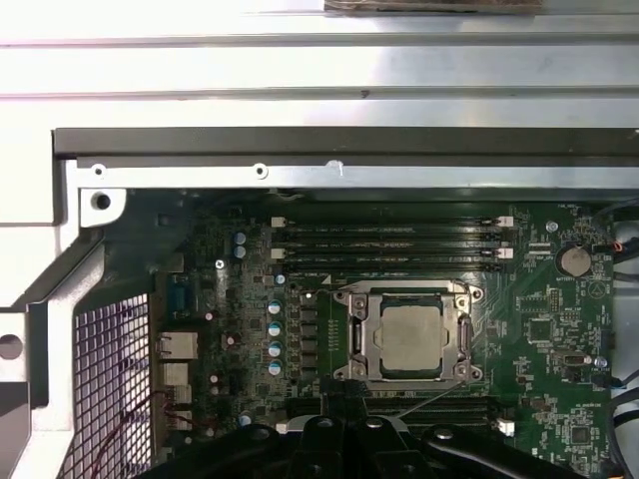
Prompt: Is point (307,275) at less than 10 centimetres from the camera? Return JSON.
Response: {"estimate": false}

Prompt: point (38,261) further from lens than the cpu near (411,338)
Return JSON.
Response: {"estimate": false}

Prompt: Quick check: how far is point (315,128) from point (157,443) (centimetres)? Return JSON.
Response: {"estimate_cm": 22.6}

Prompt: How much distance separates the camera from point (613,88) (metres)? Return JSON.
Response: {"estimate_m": 0.296}

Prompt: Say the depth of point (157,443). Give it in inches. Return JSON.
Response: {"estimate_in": 9.7}

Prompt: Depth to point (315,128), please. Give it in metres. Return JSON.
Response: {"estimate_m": 0.121}

